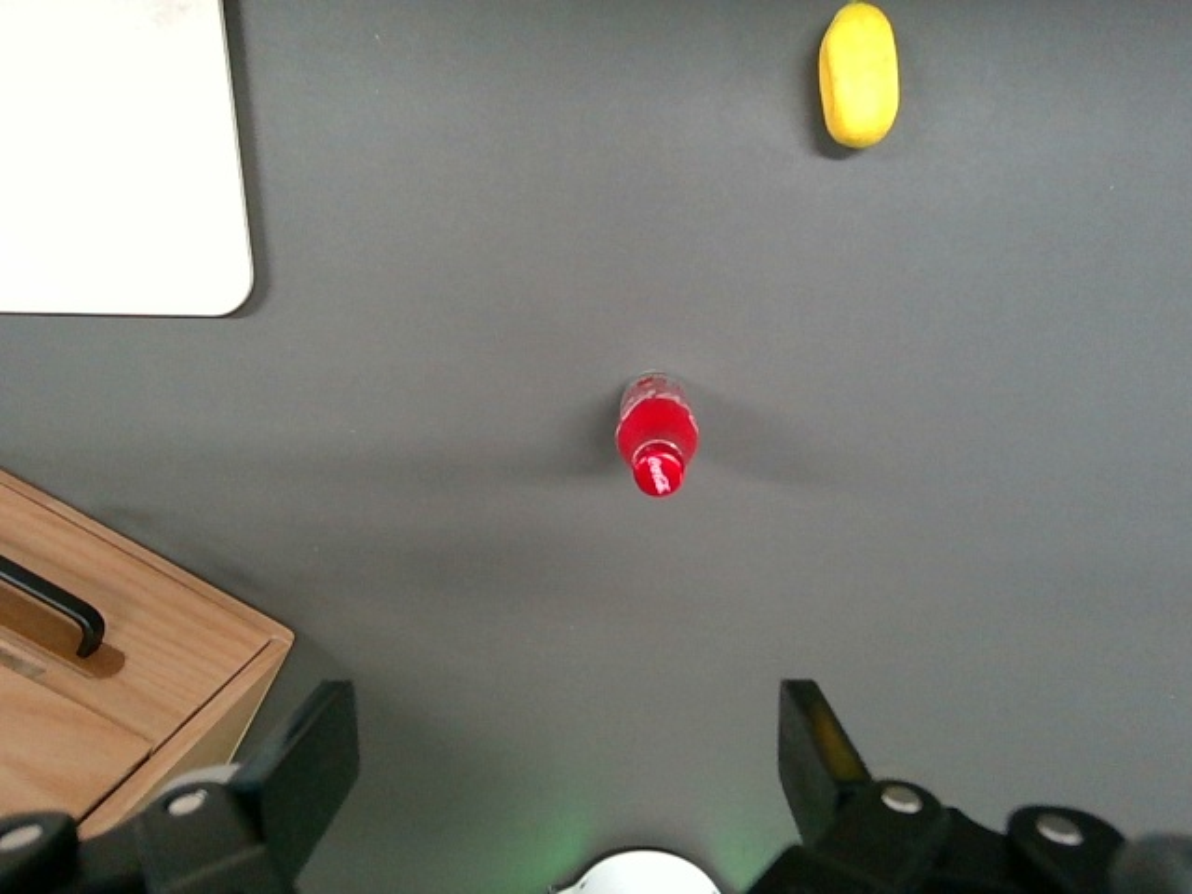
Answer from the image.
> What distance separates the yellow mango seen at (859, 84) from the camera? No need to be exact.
437 millimeters.
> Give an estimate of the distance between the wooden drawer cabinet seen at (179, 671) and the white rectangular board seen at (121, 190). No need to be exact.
365 millimeters.
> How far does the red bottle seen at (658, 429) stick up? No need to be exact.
195 millimeters.
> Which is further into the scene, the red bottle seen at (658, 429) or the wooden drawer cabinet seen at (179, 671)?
The wooden drawer cabinet.
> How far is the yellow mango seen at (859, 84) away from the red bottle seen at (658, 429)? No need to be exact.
248 millimeters.
